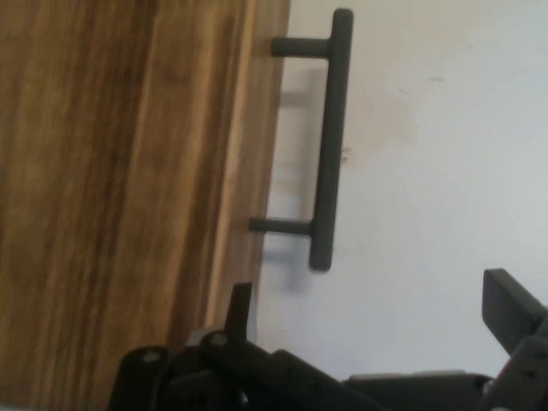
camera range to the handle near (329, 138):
340 millimetres
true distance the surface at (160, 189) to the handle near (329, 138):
125 millimetres
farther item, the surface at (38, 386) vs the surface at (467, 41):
the surface at (467, 41)
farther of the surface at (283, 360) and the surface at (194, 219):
the surface at (194, 219)
